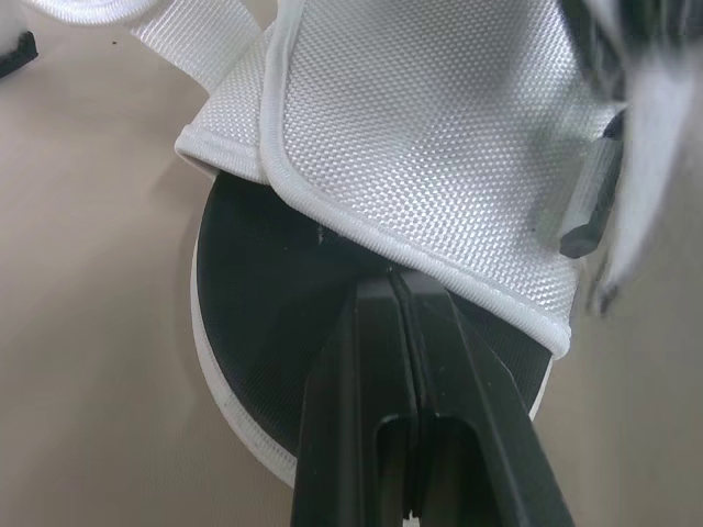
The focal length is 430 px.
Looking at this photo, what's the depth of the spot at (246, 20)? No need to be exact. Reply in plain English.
The image puts the spot at (246, 20) at a depth of 135 mm.
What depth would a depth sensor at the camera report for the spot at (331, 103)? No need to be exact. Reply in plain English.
The spot at (331, 103) sits 98 mm from the camera.
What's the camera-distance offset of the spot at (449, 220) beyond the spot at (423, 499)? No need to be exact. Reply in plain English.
Compared with the spot at (423, 499), the spot at (449, 220) is farther from the lens by 33 mm.
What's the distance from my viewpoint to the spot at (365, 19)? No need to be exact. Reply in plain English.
The distance between the camera and the spot at (365, 19) comes out to 100 mm.
